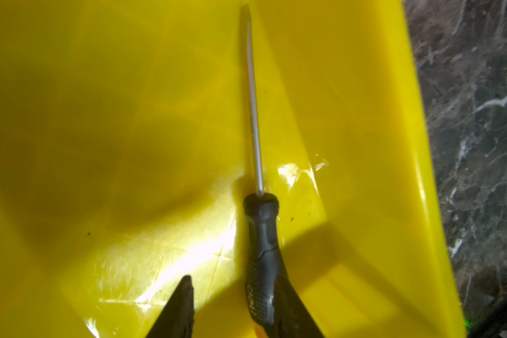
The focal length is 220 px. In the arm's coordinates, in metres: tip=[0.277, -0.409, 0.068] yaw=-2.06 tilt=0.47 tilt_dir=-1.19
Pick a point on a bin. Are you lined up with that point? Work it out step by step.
Bin: at (87, 180)
Spot straight below the gripper: (210, 245)
Error right in the picture ≈ -0.061 m
Error up in the picture ≈ 0.041 m
Picture right, in the arm's axes = (cos(yaw), sin(yaw)) = (cos(-2.06), sin(-2.06)) = (-0.470, -0.883)
Picture up, in the arm's axes = (-sin(yaw), cos(yaw)) = (0.883, -0.470)
Move = error right × picture right + error up × picture up = -0.061 × (-0.470, -0.883) + 0.041 × (0.883, -0.470) = (0.065, 0.035) m
Goal = tip + move = (0.277, -0.409) + (0.065, 0.035) = (0.342, -0.374) m
Distance to move = √(0.065² + 0.035²) = 0.074 m
Lined up (within 0.02 m)? 0.074 ≥ 0.02, so no
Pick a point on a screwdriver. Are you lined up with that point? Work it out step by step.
Screwdriver: at (266, 266)
Spot straight below the gripper: (210, 245)
Error right in the picture ≈ 0.023 m
Error up in the picture ≈ 0.000 m
Picture right, in the arm's axes = (cos(yaw), sin(yaw)) = (cos(-2.06), sin(-2.06)) = (-0.470, -0.883)
Picture up, in the arm's axes = (-sin(yaw), cos(yaw)) = (0.883, -0.470)
Move = error right × picture right + error up × picture up = 0.023 × (-0.470, -0.883) + 0.000 × (0.883, -0.470) = (-0.011, -0.020) m
Goal = tip + move = (0.277, -0.409) + (-0.011, -0.020) = (0.266, -0.429) m
Distance to move = √((-0.011)² + (-0.020)²) = 0.023 m
Lined up (within 0.02 m)? 0.023 ≥ 0.02, so no
